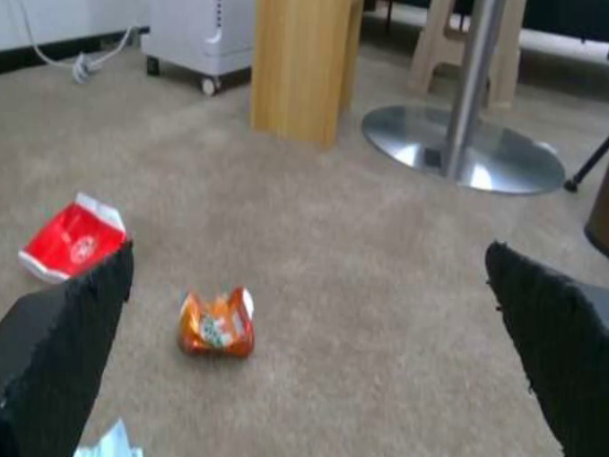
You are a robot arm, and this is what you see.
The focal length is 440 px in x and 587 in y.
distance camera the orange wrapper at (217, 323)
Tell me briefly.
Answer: 0.55 m from the camera.
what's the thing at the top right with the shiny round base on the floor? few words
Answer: metal pedestal, likely a table leg
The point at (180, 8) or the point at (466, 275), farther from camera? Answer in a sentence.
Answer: The point at (180, 8) lies farther out.
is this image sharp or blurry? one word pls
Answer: Blurry
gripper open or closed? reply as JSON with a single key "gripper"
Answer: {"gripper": "open"}
